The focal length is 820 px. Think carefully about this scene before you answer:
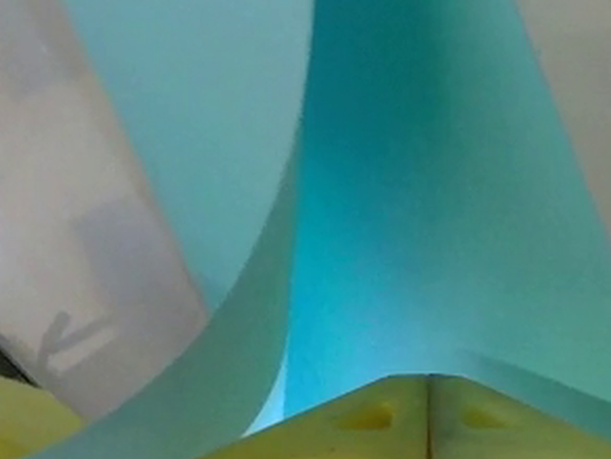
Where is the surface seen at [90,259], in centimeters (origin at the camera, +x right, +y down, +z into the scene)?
(-5.8, 0.7, 23.7)

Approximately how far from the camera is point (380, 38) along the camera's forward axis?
0.087 m

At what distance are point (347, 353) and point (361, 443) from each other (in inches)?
1.86

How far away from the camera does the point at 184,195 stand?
0.511ft

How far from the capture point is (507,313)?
92mm

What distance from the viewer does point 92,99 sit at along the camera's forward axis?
0.172 m

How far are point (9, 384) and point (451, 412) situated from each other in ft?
0.207

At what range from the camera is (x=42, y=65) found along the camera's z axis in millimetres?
189

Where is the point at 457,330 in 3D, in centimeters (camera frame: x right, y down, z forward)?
(1.9, 1.2, 10.2)

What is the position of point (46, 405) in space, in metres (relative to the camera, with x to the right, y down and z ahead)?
(-0.033, 0.023, 0.116)

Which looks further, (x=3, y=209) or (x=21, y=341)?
(x=21, y=341)

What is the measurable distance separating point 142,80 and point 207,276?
0.134 feet

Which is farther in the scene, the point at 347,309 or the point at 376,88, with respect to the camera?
the point at 347,309

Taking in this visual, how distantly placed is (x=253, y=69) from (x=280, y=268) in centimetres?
2.9

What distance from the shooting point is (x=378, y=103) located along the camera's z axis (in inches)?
3.64

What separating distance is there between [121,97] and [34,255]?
0.157 m

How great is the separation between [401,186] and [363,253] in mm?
16

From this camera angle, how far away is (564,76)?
0.068m

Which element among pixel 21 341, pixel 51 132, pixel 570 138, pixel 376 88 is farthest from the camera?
pixel 21 341

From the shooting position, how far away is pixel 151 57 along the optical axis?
0.139m

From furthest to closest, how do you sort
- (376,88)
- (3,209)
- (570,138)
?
(3,209) > (376,88) > (570,138)

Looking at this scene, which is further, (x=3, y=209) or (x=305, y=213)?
(x=3, y=209)

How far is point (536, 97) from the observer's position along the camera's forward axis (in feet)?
0.236
